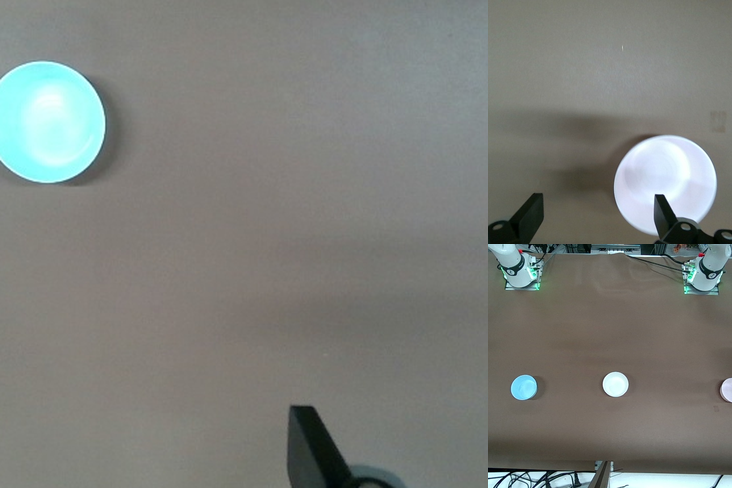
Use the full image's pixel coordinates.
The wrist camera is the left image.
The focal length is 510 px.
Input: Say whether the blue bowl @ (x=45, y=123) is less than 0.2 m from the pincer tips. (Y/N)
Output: N.
